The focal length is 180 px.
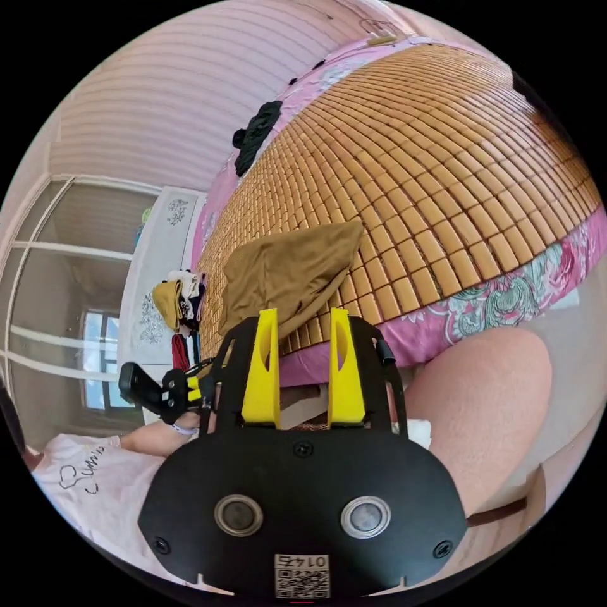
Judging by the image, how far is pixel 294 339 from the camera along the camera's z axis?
0.278m

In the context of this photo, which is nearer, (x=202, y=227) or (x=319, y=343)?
(x=319, y=343)

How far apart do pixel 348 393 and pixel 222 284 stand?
1.999ft

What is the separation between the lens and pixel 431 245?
0.144m

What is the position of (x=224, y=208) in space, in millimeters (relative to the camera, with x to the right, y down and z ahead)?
(-398, -496, 748)

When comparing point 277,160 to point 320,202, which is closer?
point 320,202

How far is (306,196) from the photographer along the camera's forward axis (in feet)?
0.976

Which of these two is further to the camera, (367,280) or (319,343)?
(319,343)

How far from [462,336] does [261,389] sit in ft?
0.622

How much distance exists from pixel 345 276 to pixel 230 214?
659 mm

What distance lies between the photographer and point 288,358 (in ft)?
0.938

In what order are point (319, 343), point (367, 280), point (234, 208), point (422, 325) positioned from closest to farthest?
point (422, 325), point (367, 280), point (319, 343), point (234, 208)

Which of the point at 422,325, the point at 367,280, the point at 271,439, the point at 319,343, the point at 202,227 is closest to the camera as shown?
the point at 271,439

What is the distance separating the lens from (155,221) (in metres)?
1.019

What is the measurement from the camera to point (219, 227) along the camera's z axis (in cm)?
74.2

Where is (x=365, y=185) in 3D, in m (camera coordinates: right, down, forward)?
(0.085, -0.172, 0.204)

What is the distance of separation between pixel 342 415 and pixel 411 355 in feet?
0.511

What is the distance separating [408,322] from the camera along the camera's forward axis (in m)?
0.163

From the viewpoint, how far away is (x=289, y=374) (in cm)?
29.9

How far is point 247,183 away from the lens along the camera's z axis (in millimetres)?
582

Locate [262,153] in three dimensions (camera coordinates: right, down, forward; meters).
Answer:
(-0.172, -0.624, 0.540)

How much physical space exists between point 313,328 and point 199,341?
0.748 m

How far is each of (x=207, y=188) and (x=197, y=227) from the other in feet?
1.828
